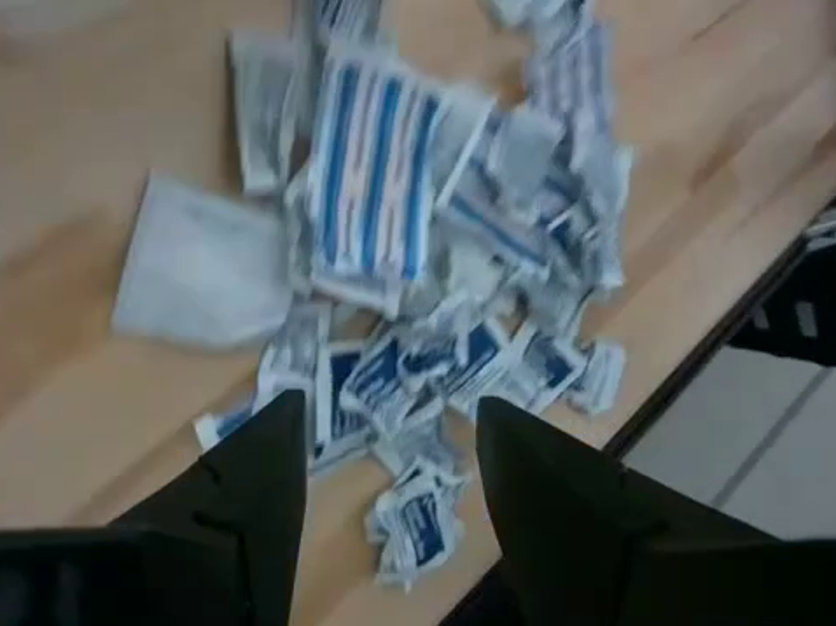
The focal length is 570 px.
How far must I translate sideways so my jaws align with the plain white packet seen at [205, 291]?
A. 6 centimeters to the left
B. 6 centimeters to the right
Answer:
A
